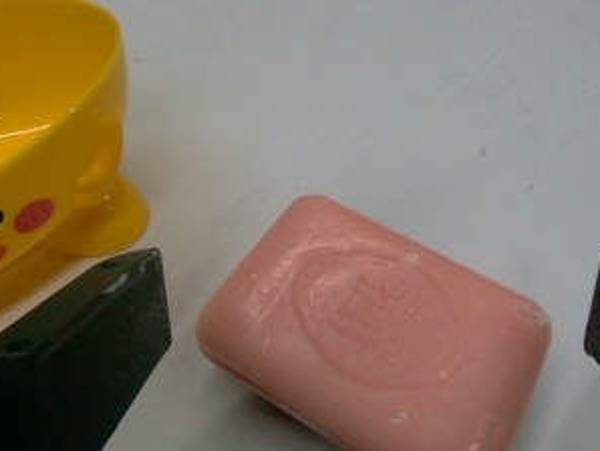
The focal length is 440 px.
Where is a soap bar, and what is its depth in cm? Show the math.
Pixel: (383, 343)
Edge pixels: (232, 274), (520, 418)
Apparent span = √((520 − 232)² + (418 − 274)²) = 322 px
Actual span ≈ 7.4 cm
Distance from the camera = focal length × actual span / apparent span = 440 × 7.4 / 322 = 10.1 cm
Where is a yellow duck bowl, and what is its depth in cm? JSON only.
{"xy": [17, 85], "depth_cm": 13.1}
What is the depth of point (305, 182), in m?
0.159
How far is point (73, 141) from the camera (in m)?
0.100
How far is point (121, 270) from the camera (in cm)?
7.9
